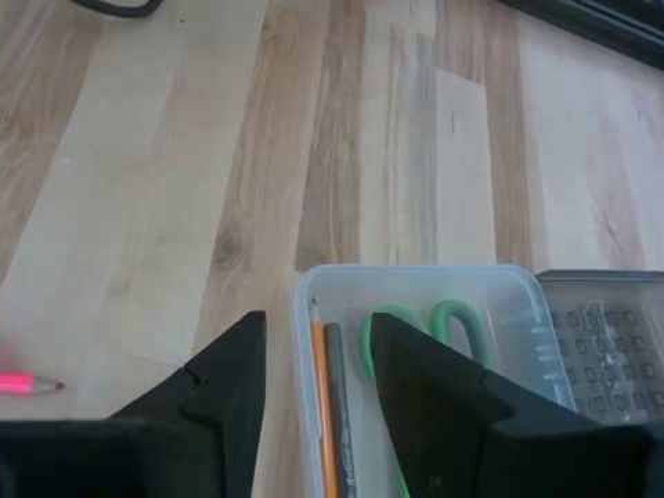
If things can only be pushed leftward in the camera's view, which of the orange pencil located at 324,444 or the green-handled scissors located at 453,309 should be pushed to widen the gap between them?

the orange pencil

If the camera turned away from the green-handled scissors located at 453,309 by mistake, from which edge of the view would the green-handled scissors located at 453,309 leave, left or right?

right

